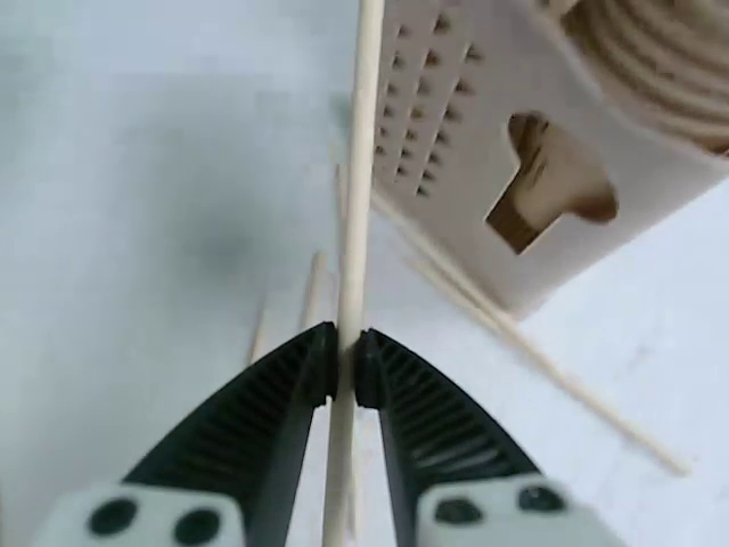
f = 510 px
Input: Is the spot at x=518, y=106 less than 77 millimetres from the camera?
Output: no
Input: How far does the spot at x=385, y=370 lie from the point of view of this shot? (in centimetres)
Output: ~11.8 centimetres
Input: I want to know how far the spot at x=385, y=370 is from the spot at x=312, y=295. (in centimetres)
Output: ~15.8 centimetres
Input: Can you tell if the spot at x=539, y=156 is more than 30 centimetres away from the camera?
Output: no
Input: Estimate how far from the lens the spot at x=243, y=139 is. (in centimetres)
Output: ~29.4 centimetres
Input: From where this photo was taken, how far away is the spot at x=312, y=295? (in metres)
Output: ~0.272 metres
